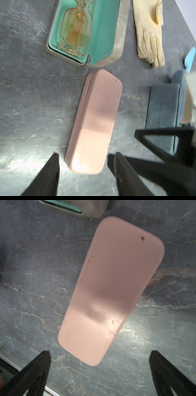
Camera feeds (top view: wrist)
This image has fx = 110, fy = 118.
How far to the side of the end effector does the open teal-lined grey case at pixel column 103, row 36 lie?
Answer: 28 mm to the right to line up with the open teal-lined grey case at pixel column 103, row 36.
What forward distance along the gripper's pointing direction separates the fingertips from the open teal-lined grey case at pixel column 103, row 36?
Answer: 115 mm from the fingertips.
